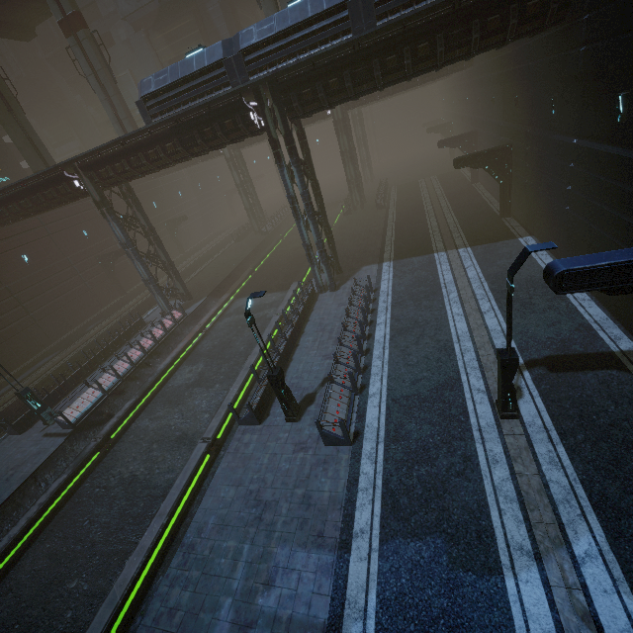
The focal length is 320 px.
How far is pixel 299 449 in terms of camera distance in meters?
11.4

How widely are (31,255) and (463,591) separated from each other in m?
37.9

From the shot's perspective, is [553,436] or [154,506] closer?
[553,436]

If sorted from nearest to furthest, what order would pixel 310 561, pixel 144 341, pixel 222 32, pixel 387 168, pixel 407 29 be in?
pixel 310 561
pixel 407 29
pixel 144 341
pixel 222 32
pixel 387 168

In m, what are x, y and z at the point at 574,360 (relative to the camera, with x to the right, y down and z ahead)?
(9.16, 1.57, 11.26)

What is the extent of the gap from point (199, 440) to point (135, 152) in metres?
16.9

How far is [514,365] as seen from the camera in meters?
9.01

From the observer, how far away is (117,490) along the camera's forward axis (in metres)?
13.7

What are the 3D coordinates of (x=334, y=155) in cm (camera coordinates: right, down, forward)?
(404, -3545, 6981)

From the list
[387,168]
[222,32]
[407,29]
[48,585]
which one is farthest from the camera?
[387,168]

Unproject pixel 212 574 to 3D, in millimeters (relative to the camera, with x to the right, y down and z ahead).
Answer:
(-2895, 7148, 8781)

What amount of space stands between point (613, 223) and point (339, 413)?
1195 centimetres

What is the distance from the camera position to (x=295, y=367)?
614 inches

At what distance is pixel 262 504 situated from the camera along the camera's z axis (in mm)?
10062

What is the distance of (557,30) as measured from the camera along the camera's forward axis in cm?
1341

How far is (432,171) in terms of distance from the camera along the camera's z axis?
4403cm

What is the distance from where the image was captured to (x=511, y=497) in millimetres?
8281

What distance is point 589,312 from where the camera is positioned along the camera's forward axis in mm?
13008

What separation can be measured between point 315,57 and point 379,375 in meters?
14.2

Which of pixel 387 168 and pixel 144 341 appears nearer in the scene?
pixel 144 341

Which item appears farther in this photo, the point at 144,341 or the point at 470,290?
the point at 144,341

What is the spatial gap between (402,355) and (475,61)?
29732 millimetres

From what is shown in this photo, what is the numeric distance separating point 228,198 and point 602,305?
57.3 meters
